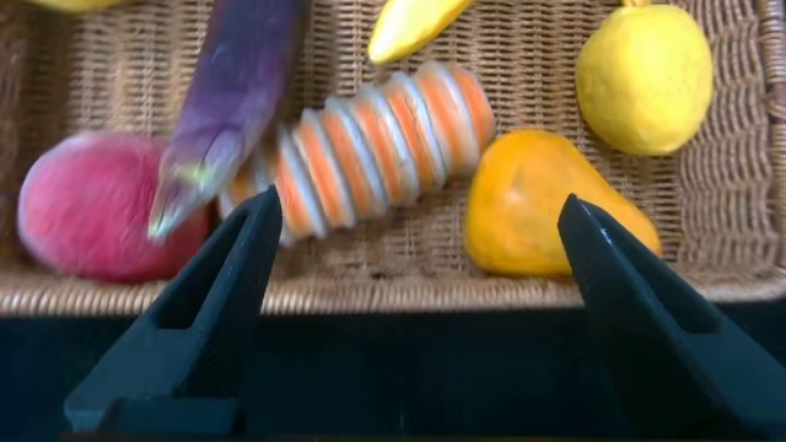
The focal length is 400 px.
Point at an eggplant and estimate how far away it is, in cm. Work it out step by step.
Pixel: (233, 98)
Opposite edges: (184, 104), (264, 131)
Span in pixels = sqrt((264 - 184)**2 + (131 - 104)**2) = 84 px
True span ~ 3.1 cm
Distance = focal length * true span / span in pixels = 400 * 3.1 / 84 = 14.8 cm
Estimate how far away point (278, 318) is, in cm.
22.0
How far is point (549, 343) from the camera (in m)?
0.240
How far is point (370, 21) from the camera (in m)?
0.240
